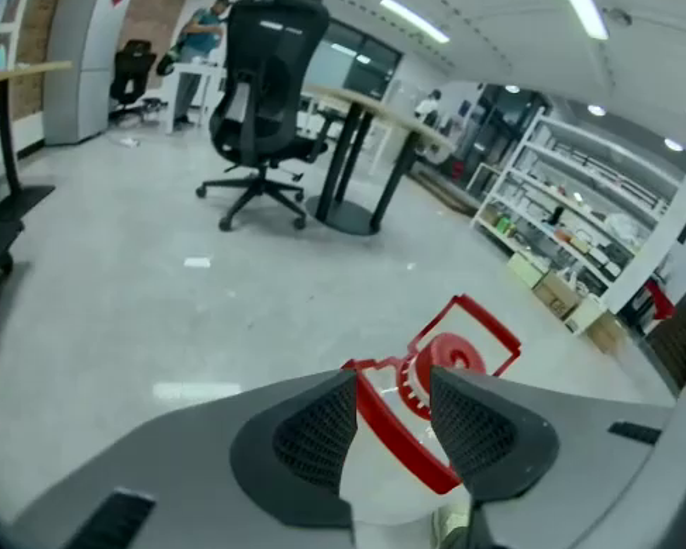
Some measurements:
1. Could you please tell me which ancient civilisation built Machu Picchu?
Machu Picchu was built by the Inca civilisation.
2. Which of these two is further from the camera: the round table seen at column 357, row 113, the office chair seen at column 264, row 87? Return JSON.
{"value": "round table"}
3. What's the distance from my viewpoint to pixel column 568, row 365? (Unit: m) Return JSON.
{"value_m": 0.93}
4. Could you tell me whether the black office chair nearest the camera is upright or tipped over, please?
Upright
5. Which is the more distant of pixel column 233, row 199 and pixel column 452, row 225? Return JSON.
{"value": "pixel column 452, row 225"}
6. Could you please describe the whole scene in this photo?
A gripper with dark, textured fingers is in the foreground, with a red frame-like object that has a round ridged part at its fingertips. Beyond it is a workshop or office space with a shiny pale floor, black office chairs, tables and white shelves loaded with boxes and other items. A couple of people can be seen in the background.
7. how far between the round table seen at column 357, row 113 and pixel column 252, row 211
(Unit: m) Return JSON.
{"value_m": 0.82}
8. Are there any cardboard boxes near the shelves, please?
Yes, there are.
